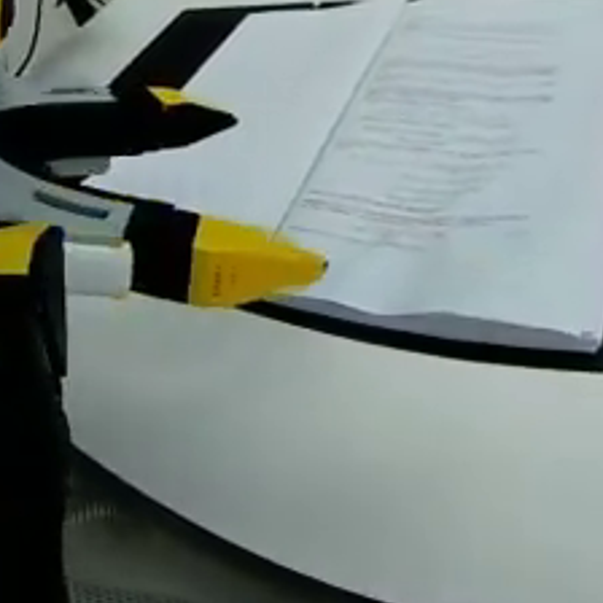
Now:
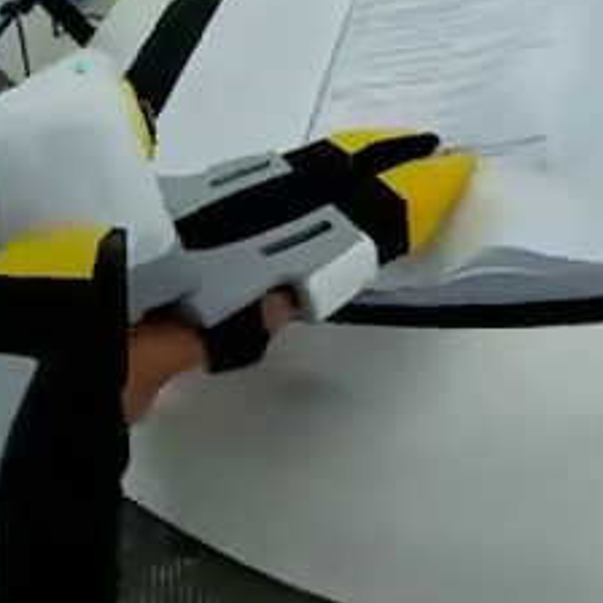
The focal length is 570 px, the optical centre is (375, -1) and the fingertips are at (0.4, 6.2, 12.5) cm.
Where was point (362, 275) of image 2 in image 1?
[336, 294]
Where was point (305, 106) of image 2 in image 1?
[311, 145]
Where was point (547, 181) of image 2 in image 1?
[515, 251]
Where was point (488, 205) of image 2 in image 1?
[460, 260]
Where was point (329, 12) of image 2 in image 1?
[343, 71]
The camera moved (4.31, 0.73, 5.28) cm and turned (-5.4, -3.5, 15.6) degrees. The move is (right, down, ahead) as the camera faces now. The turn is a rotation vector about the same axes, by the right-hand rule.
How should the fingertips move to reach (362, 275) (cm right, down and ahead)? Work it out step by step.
In image 1: (336, 294)
Lens distortion: too large to triangulate
Depth ≈ 17.5 cm
Right of the camera ≈ -0.4 cm
Down from the camera ≈ 9.3 cm
Offset = (right, down, depth) − fingertips = (-0.4, 9.3, 17.5) − (0.4, 6.2, 12.5) = (-0.8, 3.1, 5.0) cm
Between the fingers? no
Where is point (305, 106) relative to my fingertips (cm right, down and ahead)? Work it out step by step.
In image 1: (311, 145)
Lens distortion: small
Corrected for the turn = (311, 145) rotated by (5.4, 3.5, -15.6) degrees = (380, 96)
Disparity in x = 380 − 305 = 75 px
Pixels from centre = 380 − 375 = 5 px
Depth = (focal length × move right − pixels from centre × move ahead) ÷ disparity = (570 × 4.31 − 5 × 5.28) ÷ 75 = (2456.7 − 26.4) ÷ 75 = 2430.3 ÷ 75 = 32.4 cm
Right of the camera = (x − centre x) × depth ÷ focal length = (305 − 375) × 32.4 ÷ 570 = -4.0 cm
Down from the camera = (y − centre y) × depth ÷ focal length = (106 − (-1)) × 32.4 ÷ 570 = 6.1 cm
Offset = (right, down, depth) − fingertips = (-4.0, 6.1, 32.4) − (0.4, 6.2, 12.5) = (-4.4, -0.1, 19.9) cm
Between the fingers? no
